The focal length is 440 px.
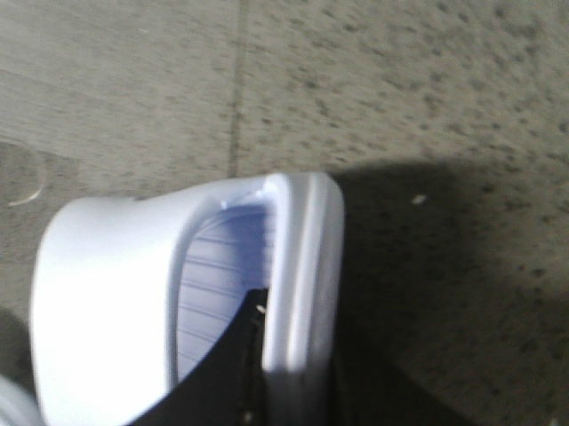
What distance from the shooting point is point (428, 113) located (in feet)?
0.463

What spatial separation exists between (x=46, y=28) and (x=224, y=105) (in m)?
0.294

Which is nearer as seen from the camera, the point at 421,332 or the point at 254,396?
the point at 254,396

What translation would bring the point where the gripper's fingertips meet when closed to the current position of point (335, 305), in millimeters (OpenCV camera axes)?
(9, -9, -21)

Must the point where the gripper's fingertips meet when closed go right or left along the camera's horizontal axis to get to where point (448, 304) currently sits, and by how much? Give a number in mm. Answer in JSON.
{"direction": "right", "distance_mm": 45}

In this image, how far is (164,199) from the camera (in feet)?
0.430

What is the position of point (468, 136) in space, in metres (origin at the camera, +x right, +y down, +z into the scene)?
(0.056, -0.020, 0.131)

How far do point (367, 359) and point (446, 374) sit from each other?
0.199 feet

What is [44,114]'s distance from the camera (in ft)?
1.244

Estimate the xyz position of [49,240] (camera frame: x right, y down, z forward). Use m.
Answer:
(-0.077, 0.013, 0.145)

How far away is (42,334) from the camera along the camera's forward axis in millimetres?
139

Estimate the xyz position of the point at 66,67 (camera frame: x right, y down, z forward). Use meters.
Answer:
(-0.176, -0.110, 0.360)

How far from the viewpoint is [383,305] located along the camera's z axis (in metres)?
0.141

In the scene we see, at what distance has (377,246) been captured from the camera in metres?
0.146

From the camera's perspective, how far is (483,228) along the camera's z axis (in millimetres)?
125

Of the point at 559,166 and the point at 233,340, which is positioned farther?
the point at 559,166

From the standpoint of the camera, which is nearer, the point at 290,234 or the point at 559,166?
the point at 290,234

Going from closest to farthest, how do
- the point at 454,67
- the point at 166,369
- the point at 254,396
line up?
the point at 254,396
the point at 166,369
the point at 454,67

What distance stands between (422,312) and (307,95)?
0.311 feet

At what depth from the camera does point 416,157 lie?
0.464 ft

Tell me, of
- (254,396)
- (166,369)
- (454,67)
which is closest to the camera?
(254,396)

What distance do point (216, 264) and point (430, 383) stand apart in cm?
7.5

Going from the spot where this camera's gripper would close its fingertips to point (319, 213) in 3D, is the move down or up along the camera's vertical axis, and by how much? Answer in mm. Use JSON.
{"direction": "up", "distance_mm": 30}

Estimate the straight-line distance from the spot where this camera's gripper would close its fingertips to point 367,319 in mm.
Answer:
38

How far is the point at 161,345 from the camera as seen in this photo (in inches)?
4.42

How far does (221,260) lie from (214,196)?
0.116ft

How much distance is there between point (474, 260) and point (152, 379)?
0.094 meters
